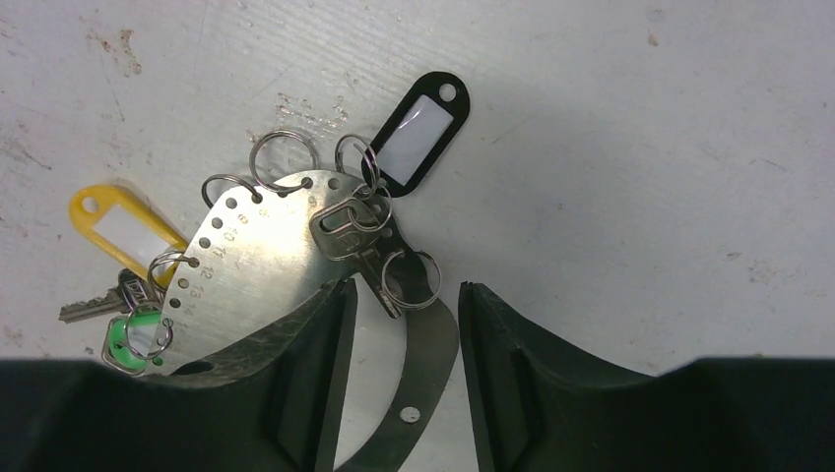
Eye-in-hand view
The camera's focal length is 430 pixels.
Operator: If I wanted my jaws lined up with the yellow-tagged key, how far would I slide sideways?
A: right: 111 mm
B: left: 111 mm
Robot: B: left: 111 mm
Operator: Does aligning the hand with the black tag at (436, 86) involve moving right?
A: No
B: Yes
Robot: B: Yes
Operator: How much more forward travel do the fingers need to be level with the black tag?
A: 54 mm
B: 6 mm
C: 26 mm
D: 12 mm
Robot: A: 54 mm
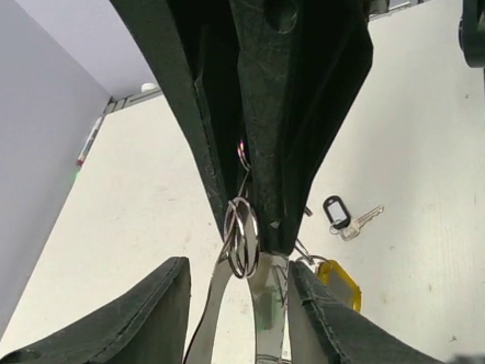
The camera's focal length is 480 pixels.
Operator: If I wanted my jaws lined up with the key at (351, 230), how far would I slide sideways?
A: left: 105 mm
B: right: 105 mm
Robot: B: right: 105 mm
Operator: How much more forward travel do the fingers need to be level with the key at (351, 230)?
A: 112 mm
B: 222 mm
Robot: B: 222 mm
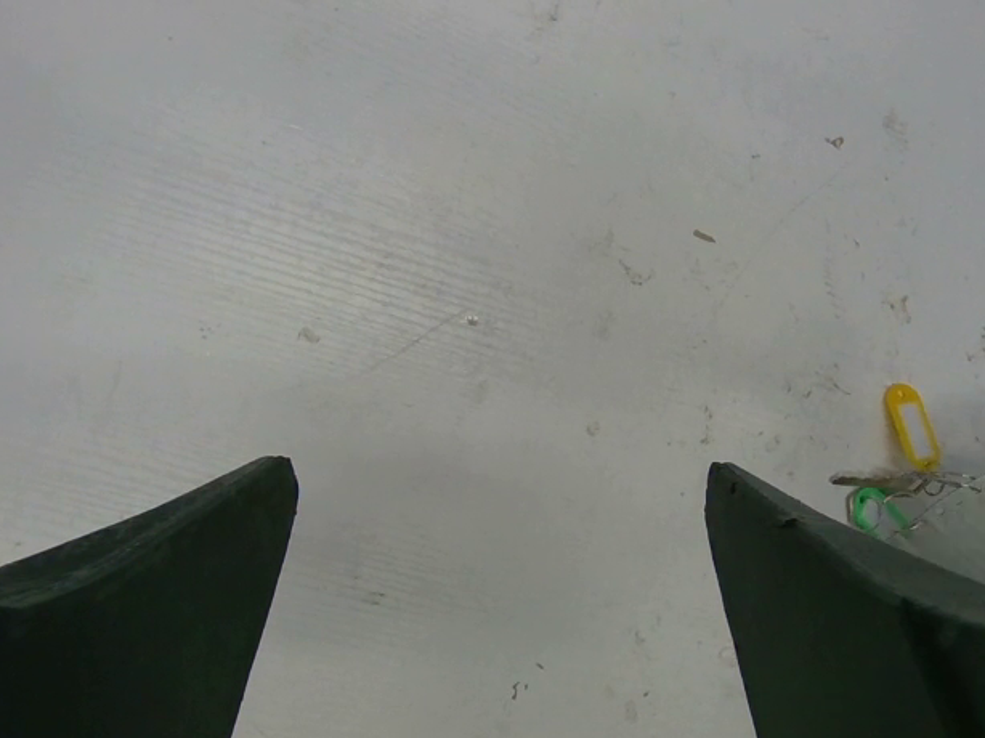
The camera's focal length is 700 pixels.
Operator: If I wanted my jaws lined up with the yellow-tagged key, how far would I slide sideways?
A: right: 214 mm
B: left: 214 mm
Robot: A: right: 214 mm
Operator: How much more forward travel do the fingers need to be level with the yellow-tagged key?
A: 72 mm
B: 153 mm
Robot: B: 153 mm
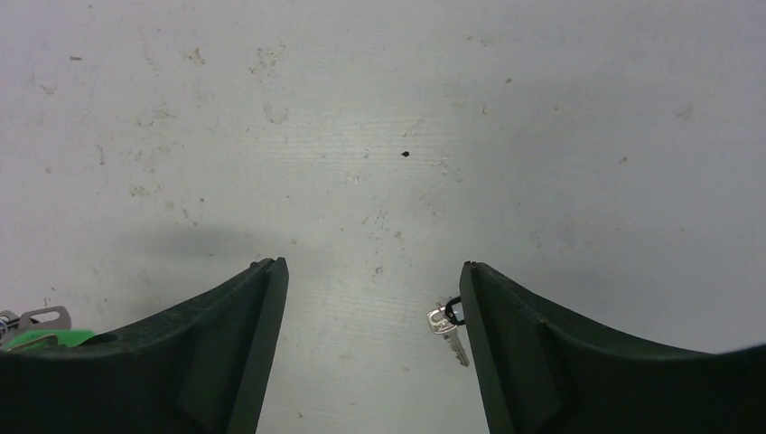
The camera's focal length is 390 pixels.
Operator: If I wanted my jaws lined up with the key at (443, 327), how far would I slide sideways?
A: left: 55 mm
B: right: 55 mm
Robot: B: right: 55 mm
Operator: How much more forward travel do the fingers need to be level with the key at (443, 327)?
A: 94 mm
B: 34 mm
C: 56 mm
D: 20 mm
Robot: C: 56 mm
